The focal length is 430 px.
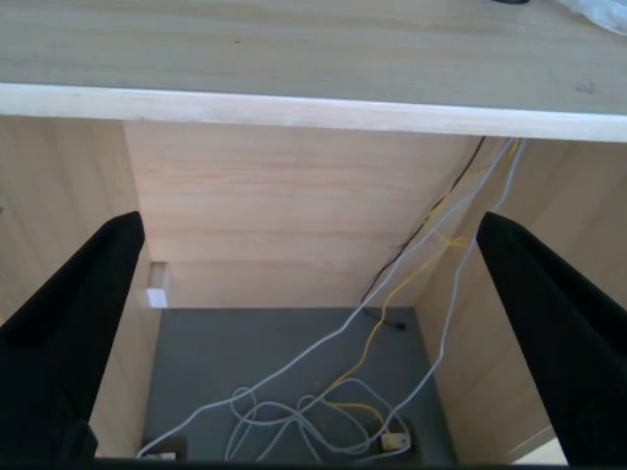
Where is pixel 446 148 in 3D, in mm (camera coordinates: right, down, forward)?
(265, -170, 911)

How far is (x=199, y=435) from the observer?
1016 mm

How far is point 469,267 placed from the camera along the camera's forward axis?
3.402 ft

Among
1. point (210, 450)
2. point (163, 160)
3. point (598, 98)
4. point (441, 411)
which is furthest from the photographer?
point (441, 411)

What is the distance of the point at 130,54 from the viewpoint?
10.08 inches

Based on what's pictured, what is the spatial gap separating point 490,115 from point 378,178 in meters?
0.691

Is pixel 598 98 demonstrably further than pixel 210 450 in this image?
No

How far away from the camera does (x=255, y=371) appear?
1.131 m

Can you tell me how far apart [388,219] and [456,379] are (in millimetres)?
420

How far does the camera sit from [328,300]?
1.253 m

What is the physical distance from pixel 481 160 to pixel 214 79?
30.86 inches

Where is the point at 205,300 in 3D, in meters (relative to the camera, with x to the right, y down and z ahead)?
(-0.292, 0.181, 1.190)

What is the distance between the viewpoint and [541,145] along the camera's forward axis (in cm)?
82.4

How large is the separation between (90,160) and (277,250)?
52.9cm

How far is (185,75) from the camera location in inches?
9.66

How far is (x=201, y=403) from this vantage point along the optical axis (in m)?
1.063

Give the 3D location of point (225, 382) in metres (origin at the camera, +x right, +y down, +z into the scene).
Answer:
(-0.221, 0.373, 1.103)

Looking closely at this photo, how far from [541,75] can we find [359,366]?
985 mm

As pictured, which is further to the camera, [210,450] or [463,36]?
[210,450]

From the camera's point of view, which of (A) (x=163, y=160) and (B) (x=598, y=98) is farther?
(A) (x=163, y=160)

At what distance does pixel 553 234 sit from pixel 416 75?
24.94 inches

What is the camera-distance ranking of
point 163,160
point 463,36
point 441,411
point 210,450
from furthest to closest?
point 441,411 → point 210,450 → point 163,160 → point 463,36

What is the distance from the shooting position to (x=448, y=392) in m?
1.122
